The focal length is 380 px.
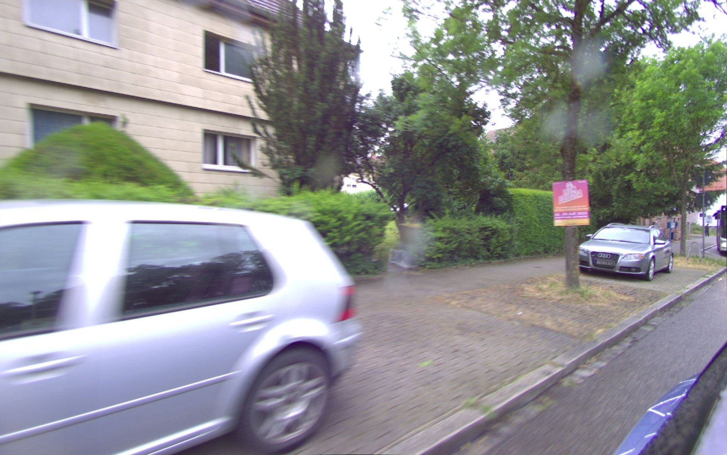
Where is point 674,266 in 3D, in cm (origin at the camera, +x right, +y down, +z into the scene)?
(1069, 141, 1273)

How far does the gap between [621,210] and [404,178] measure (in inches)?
501

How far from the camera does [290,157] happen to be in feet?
30.5

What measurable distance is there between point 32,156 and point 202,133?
522cm

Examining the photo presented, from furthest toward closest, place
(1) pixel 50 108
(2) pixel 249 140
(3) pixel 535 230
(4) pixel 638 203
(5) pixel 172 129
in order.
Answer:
1. (4) pixel 638 203
2. (3) pixel 535 230
3. (2) pixel 249 140
4. (5) pixel 172 129
5. (1) pixel 50 108

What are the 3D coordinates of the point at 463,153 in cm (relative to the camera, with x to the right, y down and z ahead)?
(272, -174, 972)

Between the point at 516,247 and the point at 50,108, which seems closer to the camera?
the point at 50,108

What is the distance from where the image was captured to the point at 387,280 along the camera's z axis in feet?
25.6

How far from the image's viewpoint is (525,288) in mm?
7619

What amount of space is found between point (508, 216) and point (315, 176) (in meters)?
6.98

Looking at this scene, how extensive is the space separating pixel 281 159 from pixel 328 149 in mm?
1249

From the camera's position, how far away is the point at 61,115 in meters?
8.88

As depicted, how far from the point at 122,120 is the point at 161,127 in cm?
89

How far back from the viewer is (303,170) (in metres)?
8.61

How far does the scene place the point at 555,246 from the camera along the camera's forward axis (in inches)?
591

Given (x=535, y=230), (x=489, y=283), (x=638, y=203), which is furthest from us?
(x=638, y=203)

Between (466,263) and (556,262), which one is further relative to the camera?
(556,262)

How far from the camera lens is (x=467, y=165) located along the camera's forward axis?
1000 cm

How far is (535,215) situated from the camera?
13.5 meters

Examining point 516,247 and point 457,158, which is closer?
point 457,158

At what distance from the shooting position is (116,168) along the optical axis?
5.86m

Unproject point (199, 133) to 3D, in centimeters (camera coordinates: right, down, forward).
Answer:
(-448, -243, 1058)

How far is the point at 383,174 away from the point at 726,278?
1056 centimetres
